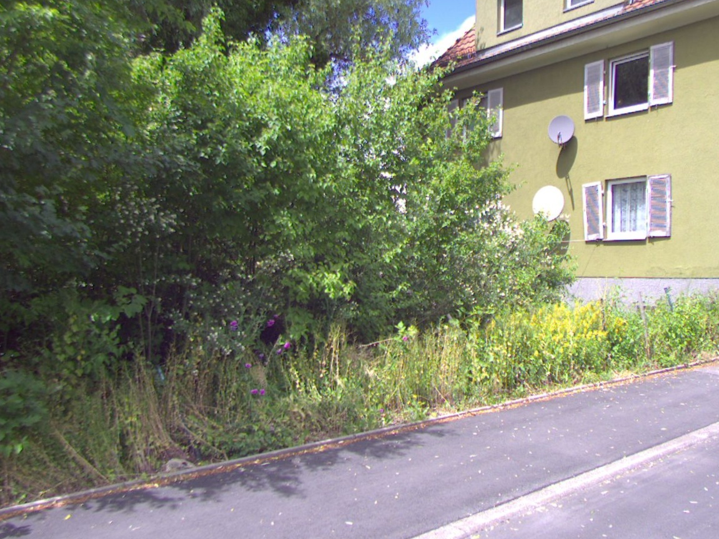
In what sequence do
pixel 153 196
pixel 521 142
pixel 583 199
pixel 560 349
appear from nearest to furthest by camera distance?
pixel 153 196 < pixel 560 349 < pixel 583 199 < pixel 521 142

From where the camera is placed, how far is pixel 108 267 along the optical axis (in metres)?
6.04

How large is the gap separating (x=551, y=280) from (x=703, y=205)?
3603mm

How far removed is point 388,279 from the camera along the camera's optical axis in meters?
7.17

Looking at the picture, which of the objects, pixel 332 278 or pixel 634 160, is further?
pixel 634 160

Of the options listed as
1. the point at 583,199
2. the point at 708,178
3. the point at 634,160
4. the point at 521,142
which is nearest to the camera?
the point at 708,178

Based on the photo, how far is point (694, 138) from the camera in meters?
12.8

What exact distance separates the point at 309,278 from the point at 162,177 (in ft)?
5.50

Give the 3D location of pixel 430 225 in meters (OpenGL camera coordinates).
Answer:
(1.01, 0.61, -8.89)

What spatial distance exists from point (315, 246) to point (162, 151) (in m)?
2.18

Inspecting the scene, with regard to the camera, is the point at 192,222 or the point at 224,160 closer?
the point at 224,160

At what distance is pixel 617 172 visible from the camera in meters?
14.0

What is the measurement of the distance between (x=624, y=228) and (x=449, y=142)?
325 inches

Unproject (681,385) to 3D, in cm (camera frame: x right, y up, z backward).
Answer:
(421, -146, -810)

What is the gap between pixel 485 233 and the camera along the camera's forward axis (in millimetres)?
9695

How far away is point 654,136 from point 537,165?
2955 millimetres

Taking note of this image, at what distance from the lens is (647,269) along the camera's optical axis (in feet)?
44.2

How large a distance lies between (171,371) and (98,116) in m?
2.89

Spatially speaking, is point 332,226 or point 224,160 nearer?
point 224,160

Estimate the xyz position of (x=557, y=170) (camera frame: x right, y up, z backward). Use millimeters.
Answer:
(4855, 2336, -15201)

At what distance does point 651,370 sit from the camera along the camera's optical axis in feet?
29.3

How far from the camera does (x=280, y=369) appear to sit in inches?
288

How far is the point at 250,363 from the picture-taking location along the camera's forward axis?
6.25m
